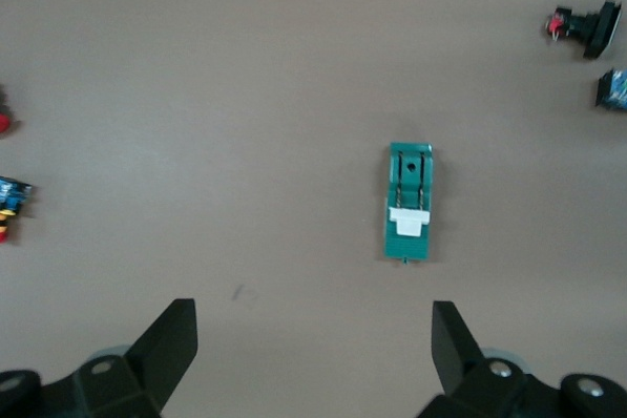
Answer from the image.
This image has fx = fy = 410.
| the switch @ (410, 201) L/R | right |
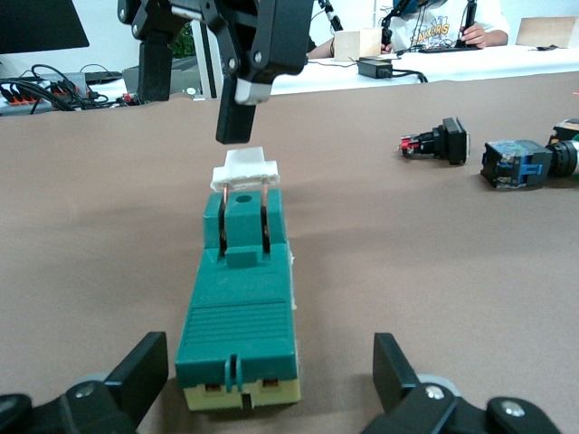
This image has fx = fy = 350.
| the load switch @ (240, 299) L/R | left |
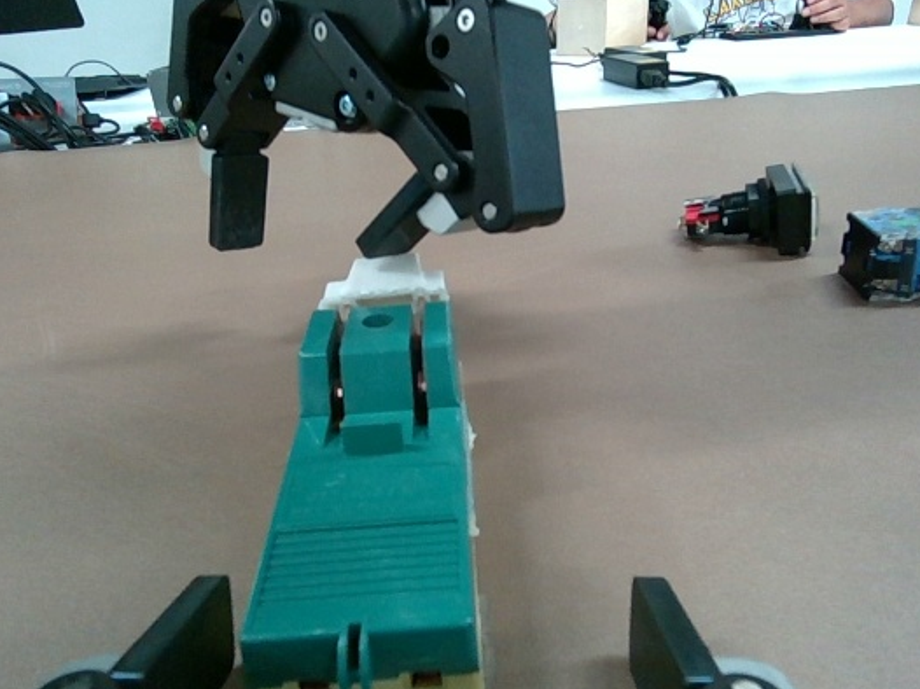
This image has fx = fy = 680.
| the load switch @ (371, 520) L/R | left |
